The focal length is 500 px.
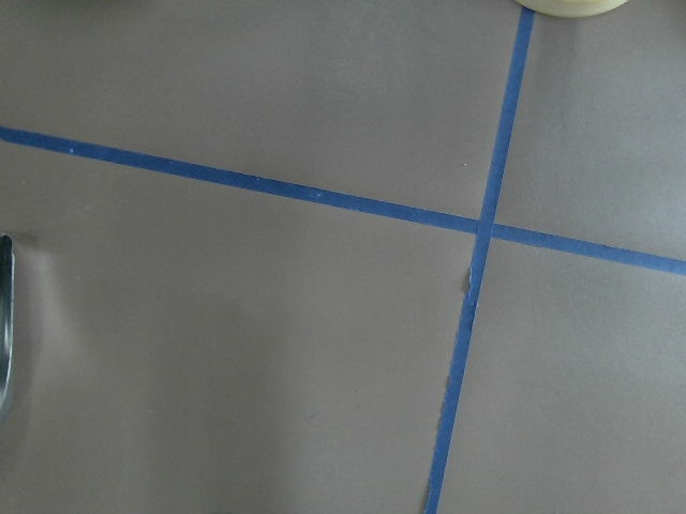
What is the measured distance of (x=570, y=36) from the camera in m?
0.350

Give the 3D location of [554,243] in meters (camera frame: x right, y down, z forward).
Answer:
(0.148, -0.008, 0.349)

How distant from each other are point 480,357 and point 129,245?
0.834 ft

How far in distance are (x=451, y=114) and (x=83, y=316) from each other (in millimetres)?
289

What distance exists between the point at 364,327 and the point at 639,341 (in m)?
0.196

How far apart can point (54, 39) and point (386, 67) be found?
0.745ft

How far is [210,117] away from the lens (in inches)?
13.36

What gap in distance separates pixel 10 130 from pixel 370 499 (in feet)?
1.157

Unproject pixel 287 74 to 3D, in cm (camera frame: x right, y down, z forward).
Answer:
(-3.9, -12.5, 34.2)

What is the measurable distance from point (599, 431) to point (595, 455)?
1.8cm

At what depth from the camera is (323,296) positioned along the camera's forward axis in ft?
1.124

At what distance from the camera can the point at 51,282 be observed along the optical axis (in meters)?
0.335

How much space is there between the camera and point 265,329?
341mm

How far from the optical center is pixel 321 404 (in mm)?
342

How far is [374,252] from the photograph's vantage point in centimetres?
34.4

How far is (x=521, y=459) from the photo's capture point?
0.348m

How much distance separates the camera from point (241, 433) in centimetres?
34.0

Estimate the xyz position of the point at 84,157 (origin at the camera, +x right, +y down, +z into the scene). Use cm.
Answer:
(-17.7, -6.6, 33.6)
